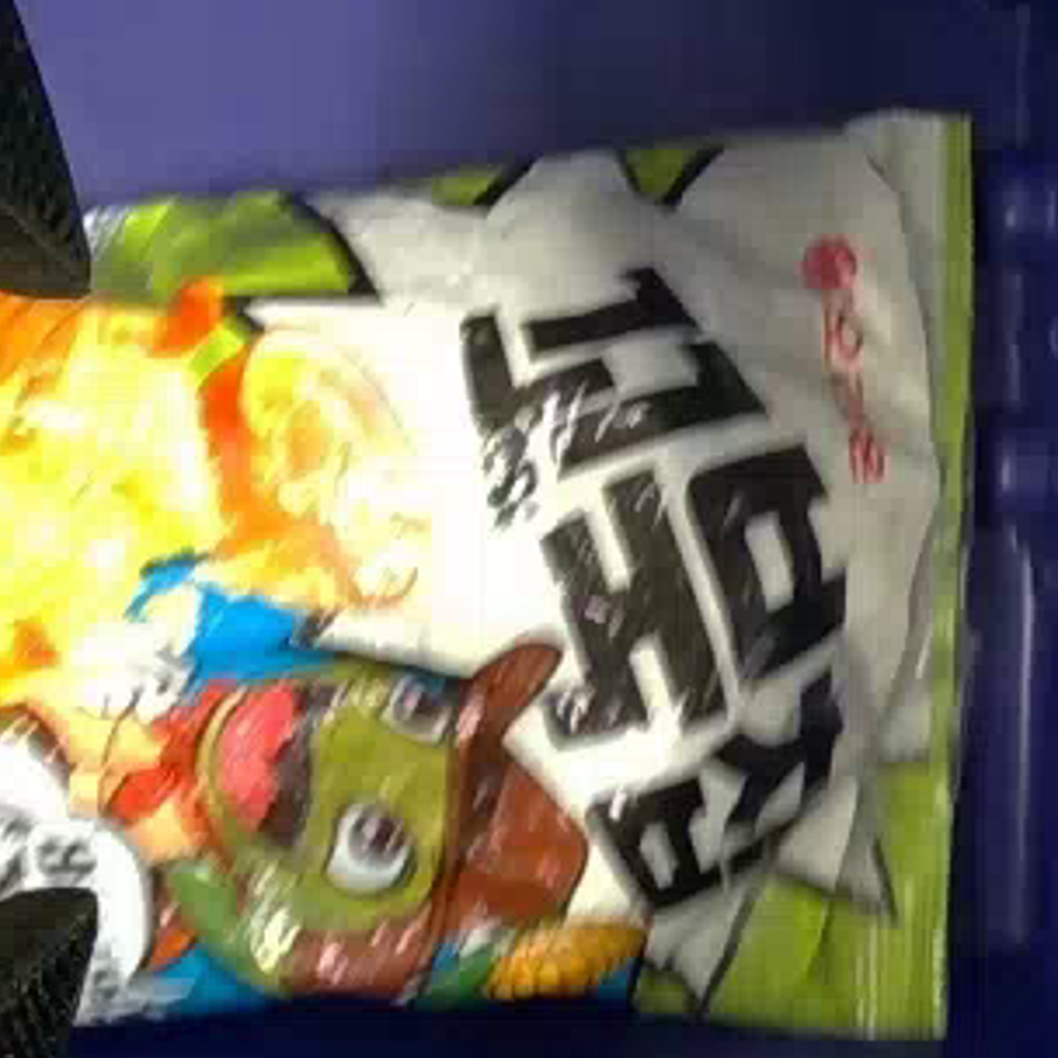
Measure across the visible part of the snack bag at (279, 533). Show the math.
Actual size: about 13.2 cm
Edges: (276, 192), (285, 996)
Size in the image = sqrt((285 - 276)^2 + (996 - 192)^2) = 804 px
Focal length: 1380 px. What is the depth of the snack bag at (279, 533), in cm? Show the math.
Depth = focal length * actual size / size in the image = 1380 * 13.2 / 804 = 22.7 cm
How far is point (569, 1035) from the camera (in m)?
0.254
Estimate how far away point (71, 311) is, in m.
0.206
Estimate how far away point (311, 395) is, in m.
0.209
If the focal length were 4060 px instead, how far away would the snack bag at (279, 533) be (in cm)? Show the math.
Depth = focal length * actual size / size in the image = 4060 * 13.2 / 804 = 66.7 cm
